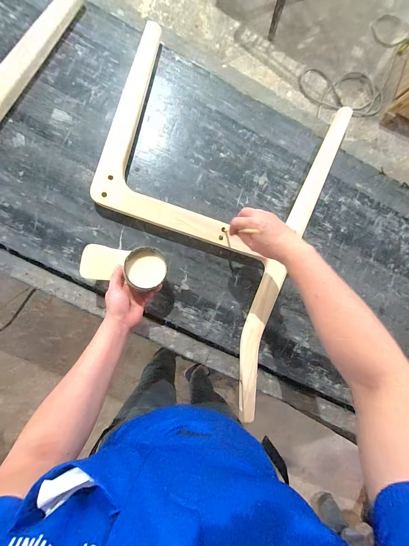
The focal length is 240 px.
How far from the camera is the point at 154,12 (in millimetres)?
1270

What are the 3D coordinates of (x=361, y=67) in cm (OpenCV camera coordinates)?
(92.0, -119.6, 139.4)

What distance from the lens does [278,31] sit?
52.61 inches

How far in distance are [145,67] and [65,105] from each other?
0.198 metres

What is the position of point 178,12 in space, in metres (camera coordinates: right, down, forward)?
(-0.142, -1.409, 1.292)

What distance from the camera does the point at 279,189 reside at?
23.07 inches

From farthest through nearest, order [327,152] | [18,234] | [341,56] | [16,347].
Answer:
[341,56], [16,347], [327,152], [18,234]

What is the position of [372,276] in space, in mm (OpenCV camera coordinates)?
(434, 9, 615)

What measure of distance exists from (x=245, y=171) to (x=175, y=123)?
198mm

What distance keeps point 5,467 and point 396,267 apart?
84.0 cm

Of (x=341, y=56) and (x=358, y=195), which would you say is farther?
(x=341, y=56)

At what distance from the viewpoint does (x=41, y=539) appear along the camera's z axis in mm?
166

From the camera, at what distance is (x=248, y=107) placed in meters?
0.586

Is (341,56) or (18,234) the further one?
(341,56)

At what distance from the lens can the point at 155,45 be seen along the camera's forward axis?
53.9 centimetres

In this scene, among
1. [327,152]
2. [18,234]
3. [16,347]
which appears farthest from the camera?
[16,347]

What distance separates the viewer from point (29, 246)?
513 mm

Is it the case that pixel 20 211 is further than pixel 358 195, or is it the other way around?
pixel 358 195

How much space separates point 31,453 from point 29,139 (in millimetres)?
590

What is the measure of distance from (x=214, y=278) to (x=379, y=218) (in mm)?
455

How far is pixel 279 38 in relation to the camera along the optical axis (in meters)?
1.335

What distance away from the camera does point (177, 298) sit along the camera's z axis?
1.805ft

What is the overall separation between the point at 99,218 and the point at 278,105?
0.519 m
